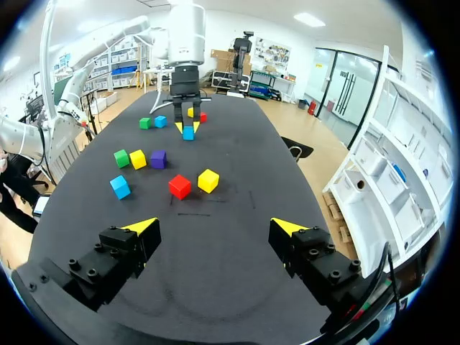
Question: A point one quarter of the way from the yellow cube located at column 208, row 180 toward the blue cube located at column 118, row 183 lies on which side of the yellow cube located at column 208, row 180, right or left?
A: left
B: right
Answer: A

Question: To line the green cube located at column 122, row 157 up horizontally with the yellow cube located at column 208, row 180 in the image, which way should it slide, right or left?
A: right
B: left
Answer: A

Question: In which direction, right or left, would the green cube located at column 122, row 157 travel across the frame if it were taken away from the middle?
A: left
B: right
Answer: A

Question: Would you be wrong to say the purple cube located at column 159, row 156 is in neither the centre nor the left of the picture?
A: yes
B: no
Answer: A

